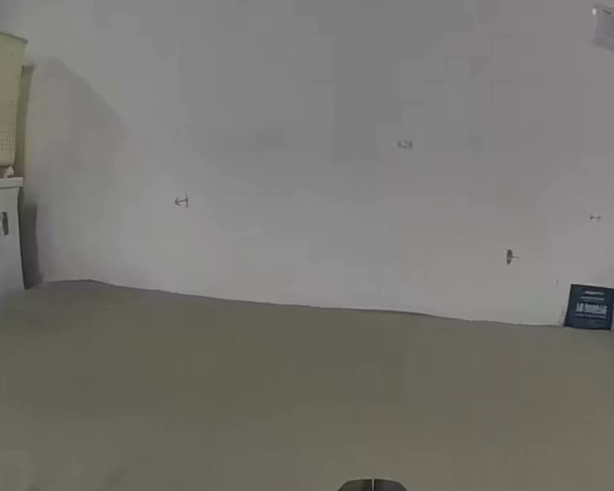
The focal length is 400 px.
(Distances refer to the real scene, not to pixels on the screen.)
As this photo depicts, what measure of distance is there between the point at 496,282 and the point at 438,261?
0.185 meters

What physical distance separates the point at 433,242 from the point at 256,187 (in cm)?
52.8

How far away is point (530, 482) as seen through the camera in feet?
1.181

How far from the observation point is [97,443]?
42.7cm

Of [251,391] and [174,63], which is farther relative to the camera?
[174,63]

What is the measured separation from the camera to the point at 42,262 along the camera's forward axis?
1318 mm

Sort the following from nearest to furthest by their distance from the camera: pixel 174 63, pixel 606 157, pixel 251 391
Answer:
pixel 251 391, pixel 606 157, pixel 174 63

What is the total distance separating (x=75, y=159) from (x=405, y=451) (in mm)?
1344

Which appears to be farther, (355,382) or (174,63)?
(174,63)

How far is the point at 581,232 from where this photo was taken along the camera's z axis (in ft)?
3.318

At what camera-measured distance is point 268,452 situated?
437 millimetres

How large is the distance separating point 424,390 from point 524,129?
2.707 ft

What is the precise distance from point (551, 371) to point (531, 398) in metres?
0.158

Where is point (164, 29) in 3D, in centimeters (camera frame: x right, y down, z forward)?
(-46.9, -69.0, 114.3)

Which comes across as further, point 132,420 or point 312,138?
point 312,138

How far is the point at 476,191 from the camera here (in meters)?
1.056

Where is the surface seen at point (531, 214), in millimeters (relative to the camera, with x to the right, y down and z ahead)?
(636, -107, 1034)

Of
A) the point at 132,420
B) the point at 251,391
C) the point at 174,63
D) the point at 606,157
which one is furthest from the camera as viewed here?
the point at 174,63

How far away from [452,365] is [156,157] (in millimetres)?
1021

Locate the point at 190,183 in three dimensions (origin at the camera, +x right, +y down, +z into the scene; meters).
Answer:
(-0.352, -0.189, 1.186)

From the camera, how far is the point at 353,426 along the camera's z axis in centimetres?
49.8

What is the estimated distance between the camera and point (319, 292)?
3.803 feet

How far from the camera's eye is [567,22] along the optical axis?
0.942 meters
